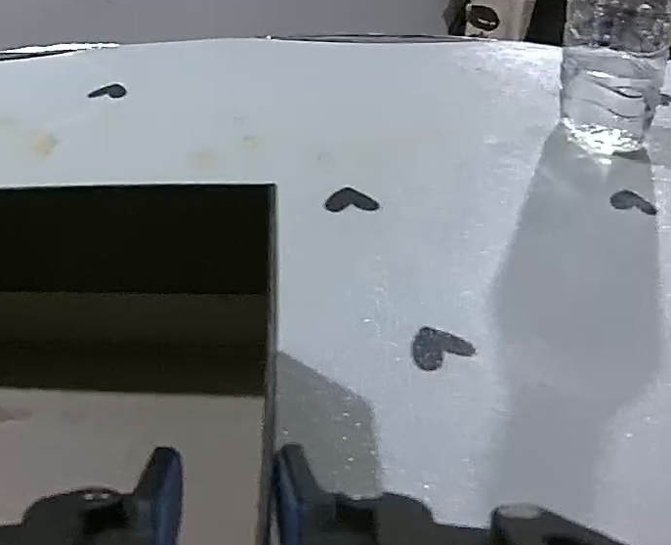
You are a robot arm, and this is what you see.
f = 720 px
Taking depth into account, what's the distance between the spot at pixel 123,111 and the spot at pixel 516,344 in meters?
I get 0.311 m.
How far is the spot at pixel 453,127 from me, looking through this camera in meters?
The depth is 0.455 m.
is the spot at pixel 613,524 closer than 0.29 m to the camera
Yep
